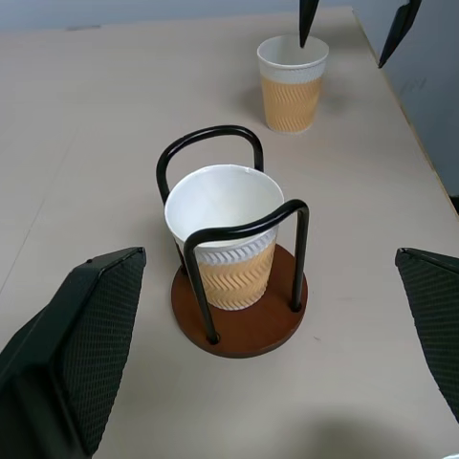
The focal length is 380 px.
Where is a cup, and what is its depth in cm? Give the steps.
Location: (292, 69)
Edge pixels: (293, 35), (293, 133)
Span in the image = 133 − 35 = 98 px
Physical span ≈ 9.9 cm
Depth = focal length × physical span / span in the image = 380 × 9.9 / 98 = 38.4 cm
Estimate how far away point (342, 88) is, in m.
0.462
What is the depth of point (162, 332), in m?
0.279
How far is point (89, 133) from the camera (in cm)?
43.5
